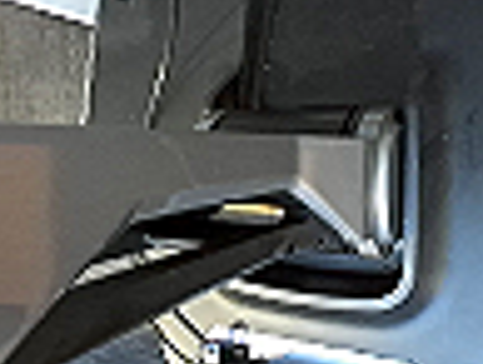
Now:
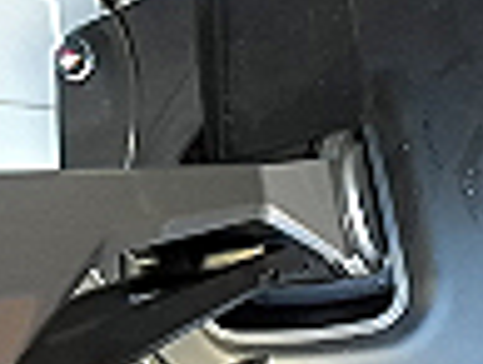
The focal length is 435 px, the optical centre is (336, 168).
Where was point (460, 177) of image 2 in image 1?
out of view
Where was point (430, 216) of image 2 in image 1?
[453, 212]
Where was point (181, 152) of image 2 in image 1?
[214, 90]
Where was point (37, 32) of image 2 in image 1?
out of view
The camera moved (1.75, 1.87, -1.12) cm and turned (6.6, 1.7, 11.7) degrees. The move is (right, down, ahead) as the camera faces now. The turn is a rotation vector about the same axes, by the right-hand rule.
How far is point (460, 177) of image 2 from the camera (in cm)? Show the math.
Same point in image 1: out of view, so can't triangulate
Depth by eye ≈ 38.7 cm
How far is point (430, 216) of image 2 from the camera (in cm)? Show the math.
Same point in image 1: (453, 212)
Lens distortion: small
With the camera's turn undone = (453, 212) rotated by (-6.6, -1.7, -11.7) degrees = (453, 239)
Disparity in x = 453 - 430 = 23 px
Pixels from centre = 453 - 336 = 117 px
Depth = (focal length × move right - pixels from centre × move ahead) / disparity = (435 × 1.75 - 117 × (-1.12)) / 23 = (761.25 - (-131.04)) / 23 = 892.29 / 23 = 38.8 cm
